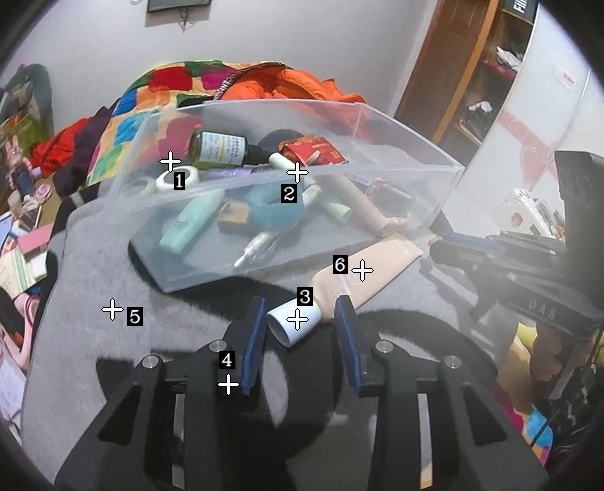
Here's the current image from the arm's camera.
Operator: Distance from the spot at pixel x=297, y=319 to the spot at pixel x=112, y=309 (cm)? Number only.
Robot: 12.1
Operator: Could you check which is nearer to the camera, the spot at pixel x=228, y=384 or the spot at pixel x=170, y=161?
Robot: spot at pixel x=228, y=384
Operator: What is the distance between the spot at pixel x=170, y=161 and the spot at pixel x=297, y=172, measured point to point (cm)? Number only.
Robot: 17.6
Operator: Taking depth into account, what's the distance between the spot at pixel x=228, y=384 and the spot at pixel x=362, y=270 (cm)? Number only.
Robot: 11.2
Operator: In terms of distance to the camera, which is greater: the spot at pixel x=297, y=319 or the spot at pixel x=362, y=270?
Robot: spot at pixel x=362, y=270
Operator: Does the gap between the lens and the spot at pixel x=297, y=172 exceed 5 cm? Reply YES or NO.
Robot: YES
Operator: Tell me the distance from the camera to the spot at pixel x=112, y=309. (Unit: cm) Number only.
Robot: 11.0
